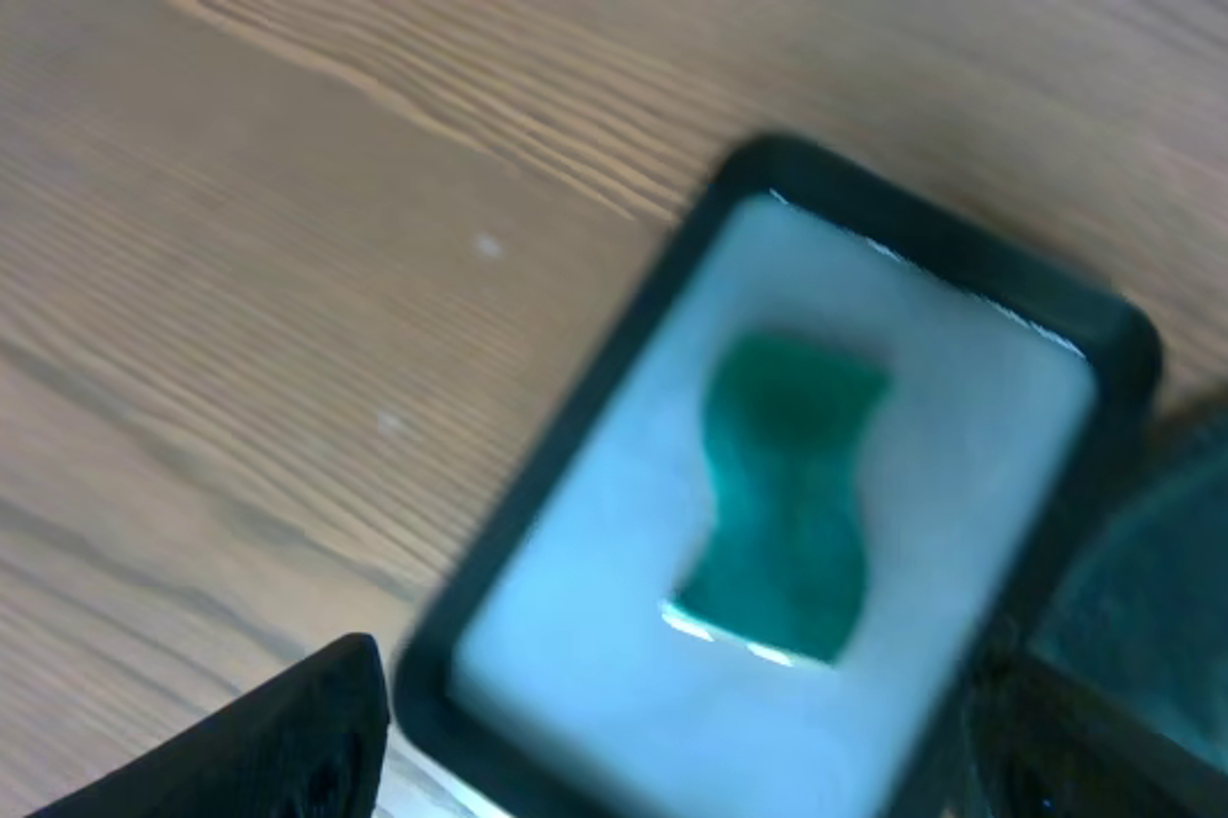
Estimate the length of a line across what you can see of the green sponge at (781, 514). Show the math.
Actual size ≈ 11.2 cm
Opposite edges: (760, 644), (811, 343)
Size in pixels = √((811 − 760)² + (644 − 343)²) = 305 px
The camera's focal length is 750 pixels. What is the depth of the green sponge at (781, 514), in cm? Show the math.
Depth = focal length × actual size ÷ size in pixels = 750 × 11.2 ÷ 305 = 27.5 cm
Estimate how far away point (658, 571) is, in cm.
29.7
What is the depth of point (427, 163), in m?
0.35
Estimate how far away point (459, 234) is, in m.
0.34
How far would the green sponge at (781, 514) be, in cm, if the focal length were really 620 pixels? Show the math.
Depth = focal length × actual size ÷ size in pixels = 620 × 11.2 ÷ 305 = 22.8 cm
